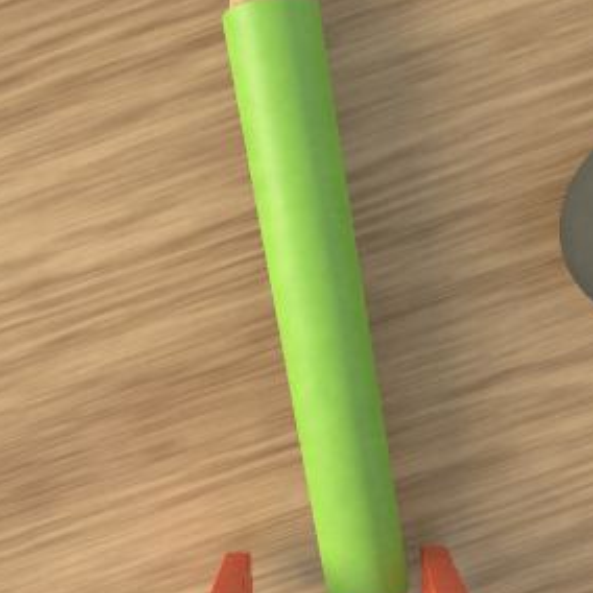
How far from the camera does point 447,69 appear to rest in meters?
0.130

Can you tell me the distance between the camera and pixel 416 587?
145 mm

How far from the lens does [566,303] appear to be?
0.446ft

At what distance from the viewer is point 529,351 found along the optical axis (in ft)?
0.451

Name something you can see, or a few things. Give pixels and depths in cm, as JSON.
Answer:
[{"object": "marker", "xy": [316, 287], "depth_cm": 12.0}]
